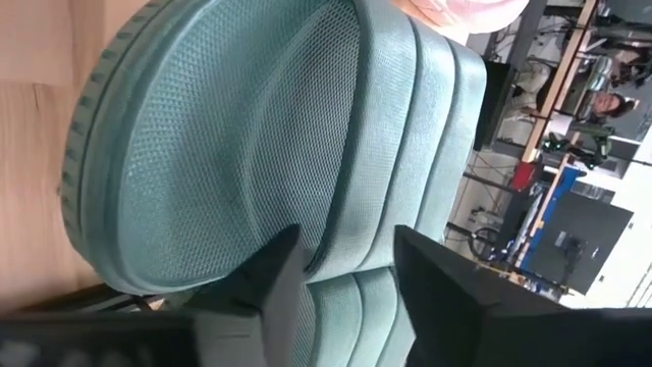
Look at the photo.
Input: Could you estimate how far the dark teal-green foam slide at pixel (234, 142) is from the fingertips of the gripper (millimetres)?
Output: Around 49 mm to the dark teal-green foam slide at pixel (234, 142).
